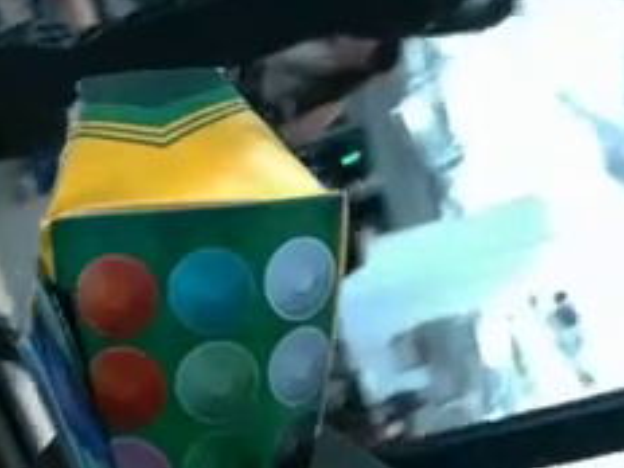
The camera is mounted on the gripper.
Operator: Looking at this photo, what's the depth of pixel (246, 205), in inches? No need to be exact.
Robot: 3 in
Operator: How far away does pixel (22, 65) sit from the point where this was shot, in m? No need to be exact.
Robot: 0.55 m
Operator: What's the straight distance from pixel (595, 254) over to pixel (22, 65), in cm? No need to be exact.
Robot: 410 cm
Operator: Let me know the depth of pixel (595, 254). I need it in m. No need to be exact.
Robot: 4.38 m
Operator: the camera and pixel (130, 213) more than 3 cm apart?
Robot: yes
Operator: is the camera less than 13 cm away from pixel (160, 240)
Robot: yes
